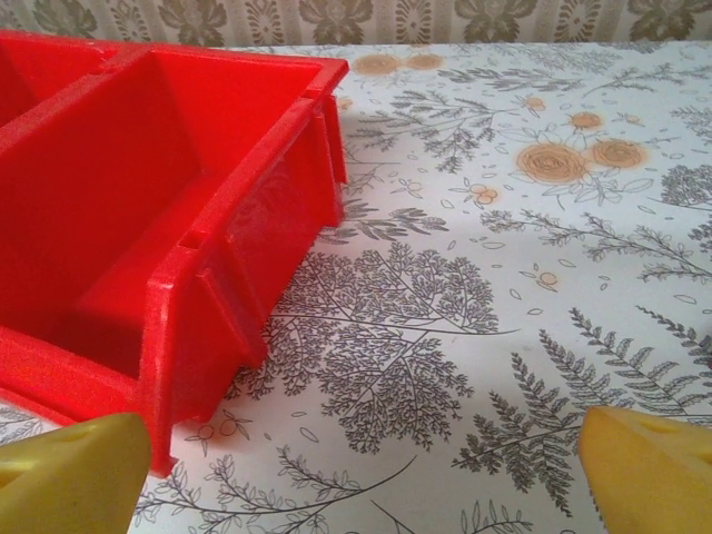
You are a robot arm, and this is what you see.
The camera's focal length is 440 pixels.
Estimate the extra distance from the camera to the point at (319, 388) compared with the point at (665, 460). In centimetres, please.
11.3 cm
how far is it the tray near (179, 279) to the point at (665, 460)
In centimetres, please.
11.8 cm
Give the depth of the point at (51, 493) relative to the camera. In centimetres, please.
6.6 cm
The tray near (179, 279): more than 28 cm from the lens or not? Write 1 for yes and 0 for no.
0
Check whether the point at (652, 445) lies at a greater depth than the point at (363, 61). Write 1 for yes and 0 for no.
0
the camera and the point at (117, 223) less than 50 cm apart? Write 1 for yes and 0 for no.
1
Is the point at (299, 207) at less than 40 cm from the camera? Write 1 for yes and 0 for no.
1
